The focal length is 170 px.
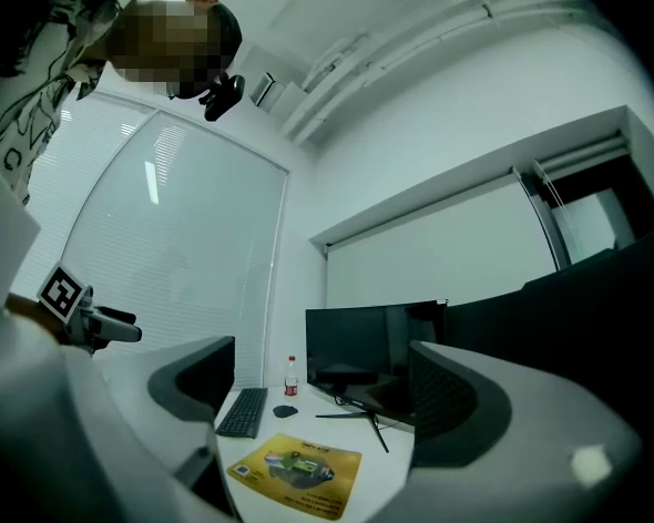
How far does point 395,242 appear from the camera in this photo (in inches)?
35.56

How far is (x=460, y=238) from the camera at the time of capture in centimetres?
64.9

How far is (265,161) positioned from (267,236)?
654 mm

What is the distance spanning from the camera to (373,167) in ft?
3.166

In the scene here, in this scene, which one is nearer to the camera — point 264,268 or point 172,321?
point 172,321

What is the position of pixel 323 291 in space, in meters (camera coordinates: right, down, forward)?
(-0.028, 0.228, 1.236)

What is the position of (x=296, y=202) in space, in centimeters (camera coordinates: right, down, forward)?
(-24.0, -47.4, 127.9)

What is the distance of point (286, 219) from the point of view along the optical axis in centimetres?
117.5

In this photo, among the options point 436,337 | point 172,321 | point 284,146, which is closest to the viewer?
point 436,337

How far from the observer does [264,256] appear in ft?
3.308

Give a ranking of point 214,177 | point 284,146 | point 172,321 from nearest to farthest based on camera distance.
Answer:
1. point 172,321
2. point 214,177
3. point 284,146

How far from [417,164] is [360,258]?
623 millimetres

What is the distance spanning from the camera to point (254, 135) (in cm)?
113.1

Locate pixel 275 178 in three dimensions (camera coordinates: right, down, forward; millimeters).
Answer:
(-399, -651, 1204)

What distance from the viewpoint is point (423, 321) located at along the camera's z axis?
0.409m

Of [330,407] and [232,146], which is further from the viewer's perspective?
[232,146]

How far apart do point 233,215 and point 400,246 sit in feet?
3.248

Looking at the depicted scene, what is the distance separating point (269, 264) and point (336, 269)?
1.508 ft

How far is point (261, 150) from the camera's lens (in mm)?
1146

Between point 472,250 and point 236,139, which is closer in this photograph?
point 472,250

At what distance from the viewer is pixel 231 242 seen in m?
0.879

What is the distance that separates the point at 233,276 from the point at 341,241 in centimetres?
77.5

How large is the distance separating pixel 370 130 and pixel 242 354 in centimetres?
173.4
